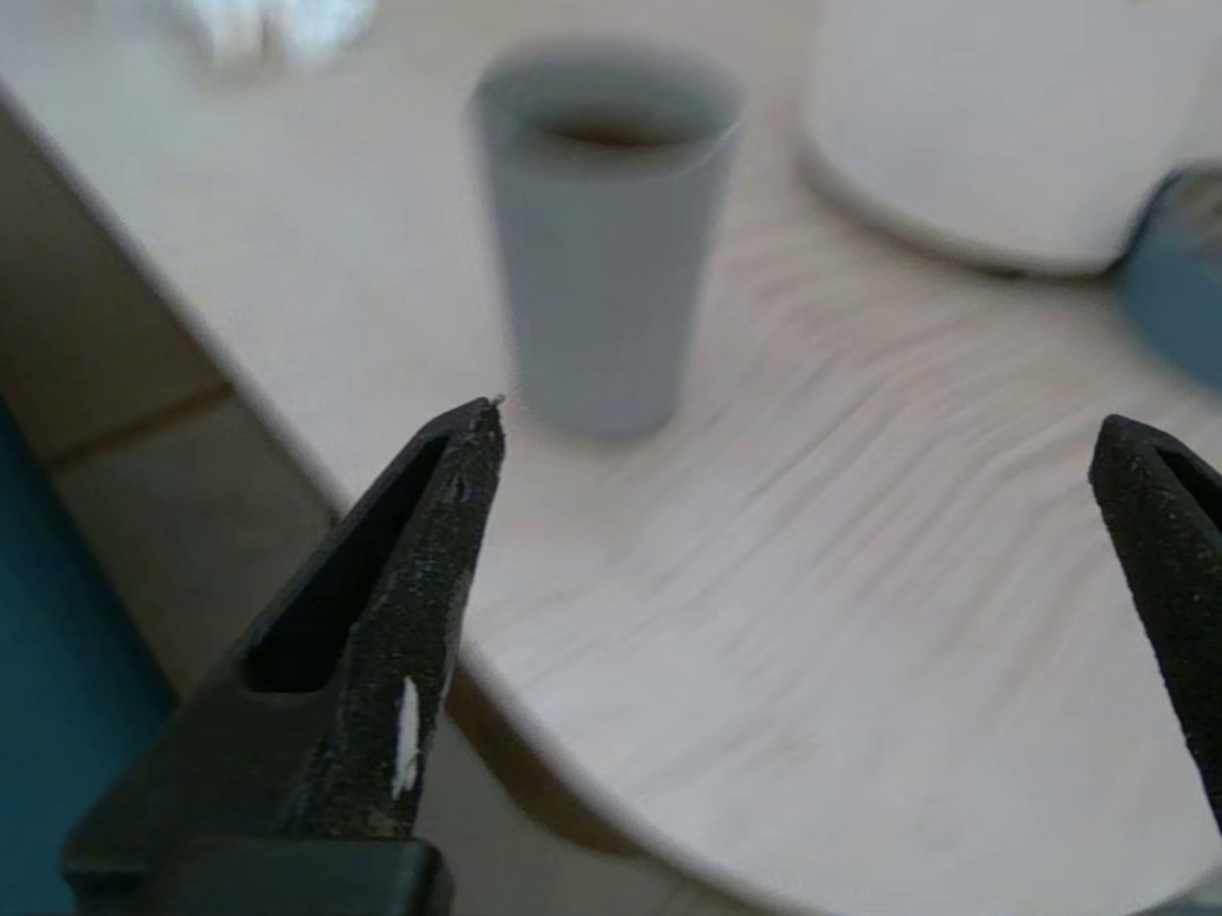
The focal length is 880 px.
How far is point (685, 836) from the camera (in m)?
0.22
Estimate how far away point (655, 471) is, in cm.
30.4
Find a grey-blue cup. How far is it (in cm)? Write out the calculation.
Pixel: (605, 112)
Edge pixels: (491, 212), (705, 258)
Apparent span = √((705 − 491)² + (258 − 212)²) = 219 px
Physical span ≈ 6.5 cm
Depth = focal length × physical span ÷ apparent span = 880 × 6.5 ÷ 219 = 26.1 cm
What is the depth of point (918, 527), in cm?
29.9
